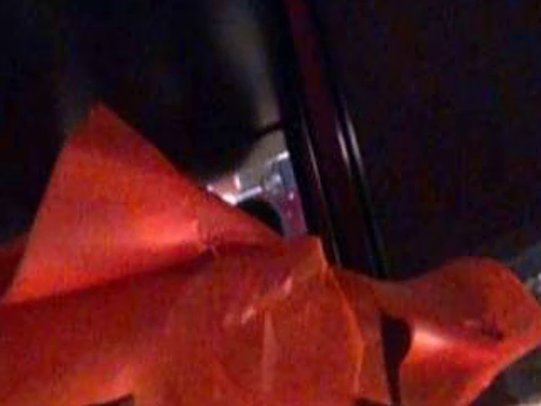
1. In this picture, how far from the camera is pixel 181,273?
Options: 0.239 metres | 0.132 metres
0.239 metres
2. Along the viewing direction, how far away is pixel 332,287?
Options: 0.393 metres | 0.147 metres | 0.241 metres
0.241 metres
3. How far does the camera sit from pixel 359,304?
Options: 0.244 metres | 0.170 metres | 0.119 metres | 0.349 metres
0.244 metres
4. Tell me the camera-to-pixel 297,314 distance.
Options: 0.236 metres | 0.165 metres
0.236 metres
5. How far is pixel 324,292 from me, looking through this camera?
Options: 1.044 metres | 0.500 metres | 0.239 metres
0.239 metres
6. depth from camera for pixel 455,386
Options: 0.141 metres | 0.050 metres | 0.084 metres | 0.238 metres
0.238 metres
